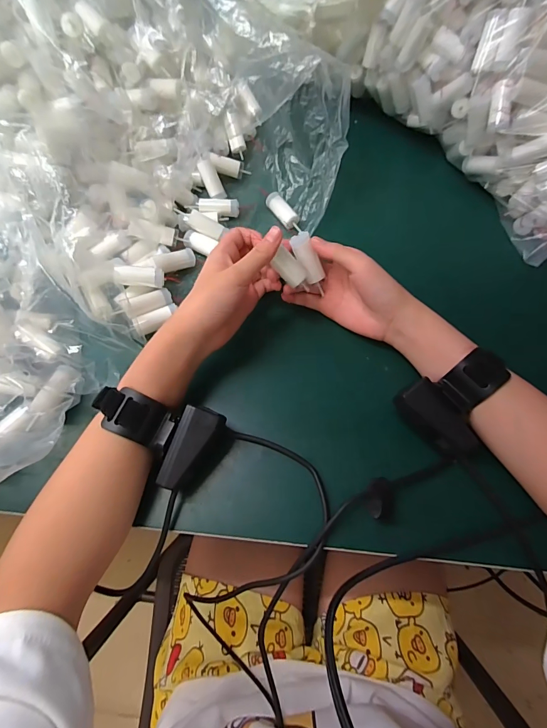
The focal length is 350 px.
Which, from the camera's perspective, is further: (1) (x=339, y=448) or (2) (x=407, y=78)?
(2) (x=407, y=78)

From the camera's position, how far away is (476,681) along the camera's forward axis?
0.49m

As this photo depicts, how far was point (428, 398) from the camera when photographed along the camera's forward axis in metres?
0.30

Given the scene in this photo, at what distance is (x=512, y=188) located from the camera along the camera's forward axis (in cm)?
42.0

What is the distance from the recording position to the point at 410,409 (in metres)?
0.30

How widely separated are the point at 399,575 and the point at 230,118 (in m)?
0.69

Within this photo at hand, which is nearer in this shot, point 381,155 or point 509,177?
point 509,177

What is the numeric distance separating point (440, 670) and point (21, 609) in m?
0.47

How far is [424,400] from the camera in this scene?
300 millimetres

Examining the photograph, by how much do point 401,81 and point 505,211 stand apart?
0.21 meters

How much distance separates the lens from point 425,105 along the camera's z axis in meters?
0.44

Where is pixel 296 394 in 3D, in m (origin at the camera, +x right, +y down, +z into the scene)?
(0.023, 0.031, 0.357)

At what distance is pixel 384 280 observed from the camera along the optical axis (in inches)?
12.72

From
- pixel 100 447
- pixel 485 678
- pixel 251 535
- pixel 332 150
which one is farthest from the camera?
pixel 485 678

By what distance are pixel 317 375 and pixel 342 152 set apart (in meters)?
0.26

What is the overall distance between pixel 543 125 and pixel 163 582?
2.585 ft

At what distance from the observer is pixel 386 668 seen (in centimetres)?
43.0

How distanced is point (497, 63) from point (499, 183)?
12.1 cm

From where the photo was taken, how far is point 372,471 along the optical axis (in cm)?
30.8

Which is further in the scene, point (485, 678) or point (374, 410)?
point (485, 678)

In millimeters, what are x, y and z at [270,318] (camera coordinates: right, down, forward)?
(-4, -50, 385)

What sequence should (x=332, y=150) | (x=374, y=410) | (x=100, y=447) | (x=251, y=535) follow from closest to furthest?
(x=100, y=447)
(x=251, y=535)
(x=374, y=410)
(x=332, y=150)

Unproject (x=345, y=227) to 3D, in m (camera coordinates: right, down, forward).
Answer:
(0.097, -0.184, 0.475)
